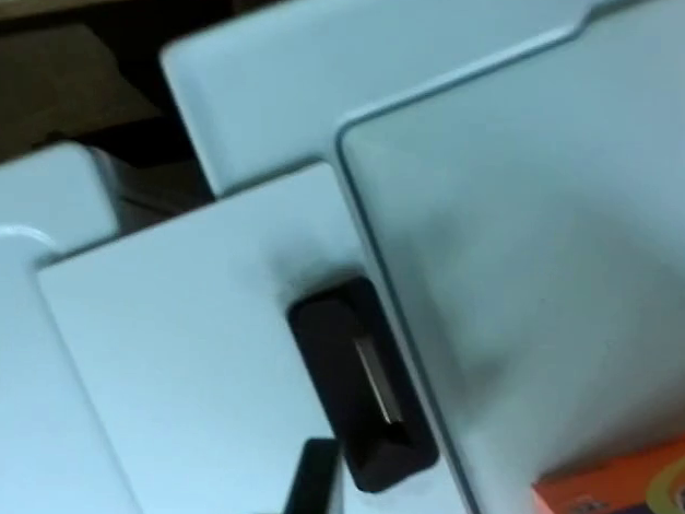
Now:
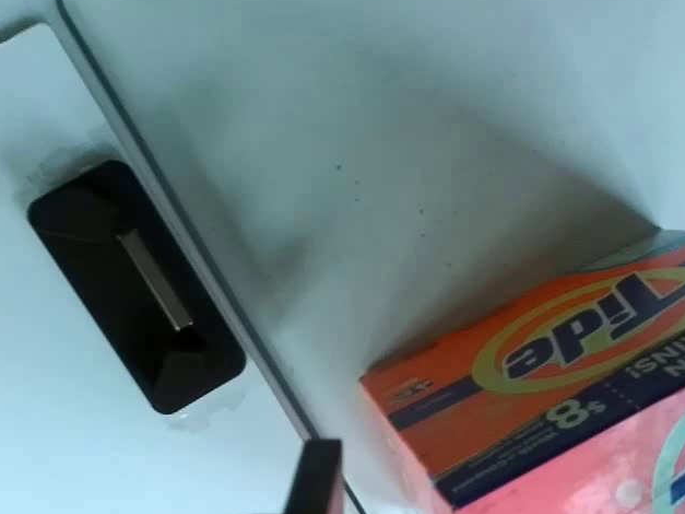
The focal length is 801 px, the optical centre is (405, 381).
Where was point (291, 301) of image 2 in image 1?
[482, 410]
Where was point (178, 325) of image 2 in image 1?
[390, 419]
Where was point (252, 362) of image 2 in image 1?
[443, 458]
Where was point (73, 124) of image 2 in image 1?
[333, 243]
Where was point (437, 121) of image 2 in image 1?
[634, 272]
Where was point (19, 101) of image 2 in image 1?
[294, 220]
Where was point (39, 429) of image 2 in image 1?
[258, 489]
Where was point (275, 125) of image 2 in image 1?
[495, 260]
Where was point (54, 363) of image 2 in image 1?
[280, 436]
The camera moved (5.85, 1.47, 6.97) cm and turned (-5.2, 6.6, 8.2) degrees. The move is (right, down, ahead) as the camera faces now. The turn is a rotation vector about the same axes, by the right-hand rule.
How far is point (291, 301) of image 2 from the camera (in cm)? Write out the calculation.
Match in image 1: (482, 410)
Lens distortion: small
Without the rotation = (482, 410) rotated by (5.2, -6.6, -8.2) degrees = (388, 333)
Disparity in x = 388 − 291 = 97 px
Pixels from centre = 388 − 405 = -17 px
Depth = (focal length × move right − pixels from centre × move ahead) ÷ disparity = (801 × 5.85 − (-17) × 6.97) ÷ 97 = (4685.85 − (-118.49)) ÷ 97 = 4804.34 ÷ 97 = 49.5 cm
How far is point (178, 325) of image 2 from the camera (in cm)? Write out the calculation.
Match in image 1: (390, 419)
Lens distortion: small
Without the rotation = (390, 419) rotated by (5.2, -6.6, -8.2) degrees = (298, 355)
Disparity in x = 298 − 178 = 120 px
Pixels from centre = 298 − 405 = -107 px
Depth = (focal length × move right − pixels from centre × move ahead) ÷ disparity = (801 × 5.85 − (-107) × 6.97) ÷ 120 = (4685.85 − (-745.79)) ÷ 120 = 5431.64 ÷ 120 = 45.3 cm
